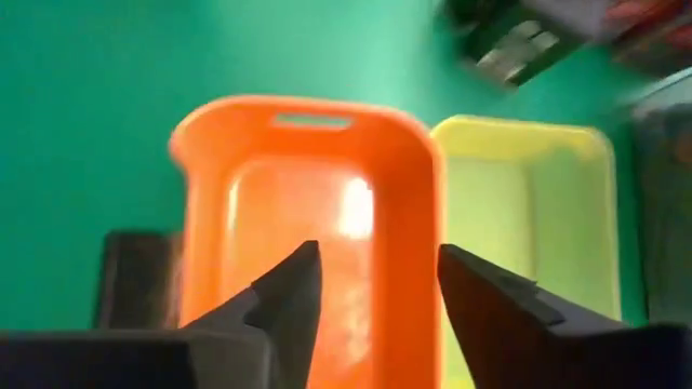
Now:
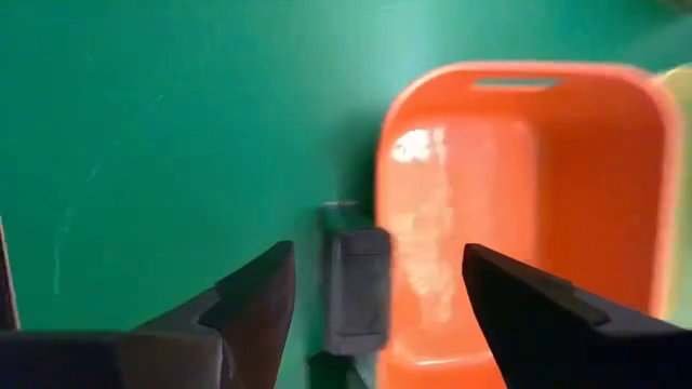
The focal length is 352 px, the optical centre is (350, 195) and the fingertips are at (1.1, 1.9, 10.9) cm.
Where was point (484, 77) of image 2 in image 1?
[277, 113]
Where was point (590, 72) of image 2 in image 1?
[367, 112]
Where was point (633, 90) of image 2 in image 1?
[403, 128]
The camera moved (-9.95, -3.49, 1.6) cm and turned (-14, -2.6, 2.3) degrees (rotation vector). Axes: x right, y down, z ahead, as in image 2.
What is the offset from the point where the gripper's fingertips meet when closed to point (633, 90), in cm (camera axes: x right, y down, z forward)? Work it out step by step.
Same point in image 1: (403, 128)
Lens distortion: small
With the camera's turn undone = (403, 128) rotated by (14, 2.6, -2.3) degrees = (420, 29)
Shift in x = 420 - 633 = -213 px
Pixels from centre = 420 - 350 = 70 px
Depth = (focal length × move right - pixels from centre × move ahead) / shift = (352 × (-9.95) - 70 × 1.6) / (-213) = (-3502.4 - 112) / (-213) = -3614.4 / (-213) = 17.0 cm
Right of the camera ≈ 13.8 cm
Down from the camera ≈ -5.2 cm
Offset = (right, down, depth) - fingertips = (13.8, -5.2, 17.0) - (1.1, 1.9, 10.9) = (12.7, -7.1, 6.1) cm
Would the fingertips close on that exact spot? no
